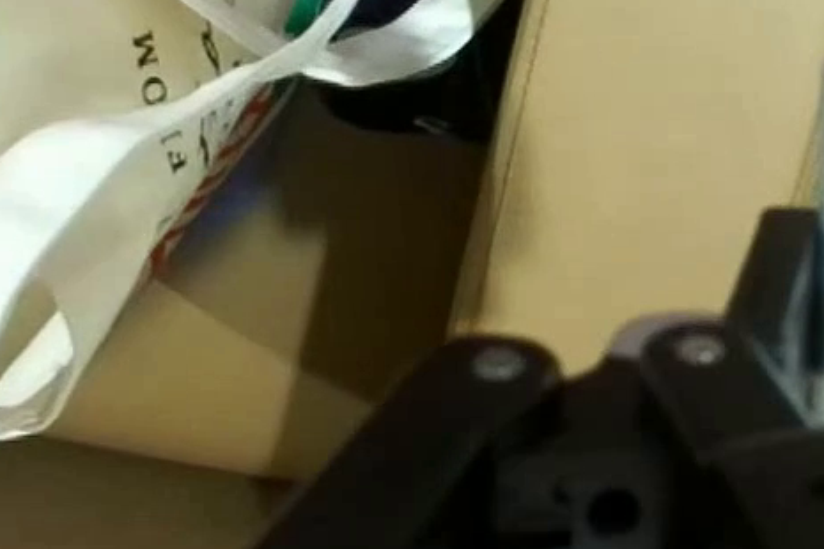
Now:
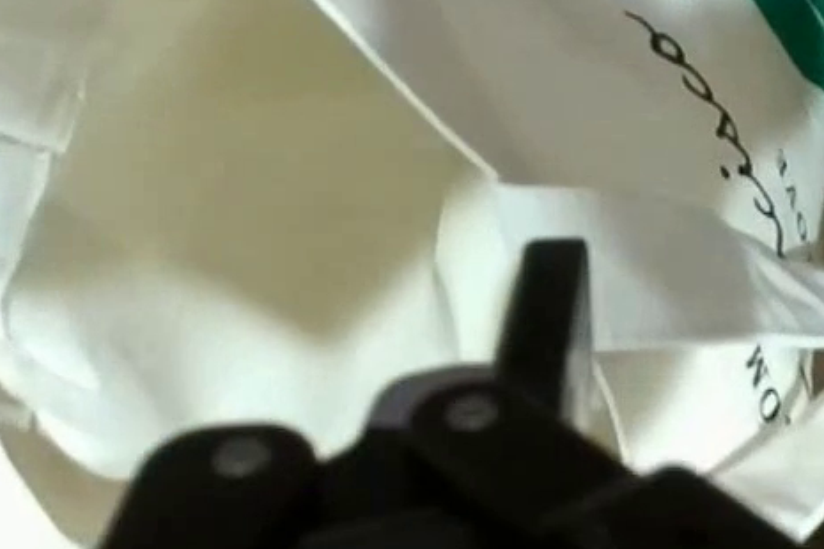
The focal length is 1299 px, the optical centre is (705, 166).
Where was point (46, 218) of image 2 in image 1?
out of view
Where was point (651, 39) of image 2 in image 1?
out of view
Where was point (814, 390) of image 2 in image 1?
[206, 108]
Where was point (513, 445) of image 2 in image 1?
on the gripper
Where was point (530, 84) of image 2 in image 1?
out of view
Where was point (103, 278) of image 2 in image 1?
out of view
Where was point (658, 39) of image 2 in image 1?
out of view
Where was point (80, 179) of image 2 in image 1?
out of view
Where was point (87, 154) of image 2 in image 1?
out of view
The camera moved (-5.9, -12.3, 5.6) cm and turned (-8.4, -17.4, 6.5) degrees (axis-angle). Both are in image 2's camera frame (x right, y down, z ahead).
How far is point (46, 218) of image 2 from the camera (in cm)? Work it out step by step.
In image 1: out of view, so can't triangulate
Depth ~ 34.2 cm
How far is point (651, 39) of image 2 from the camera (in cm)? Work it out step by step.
In image 1: out of view, so can't triangulate
Depth ~ 32.3 cm
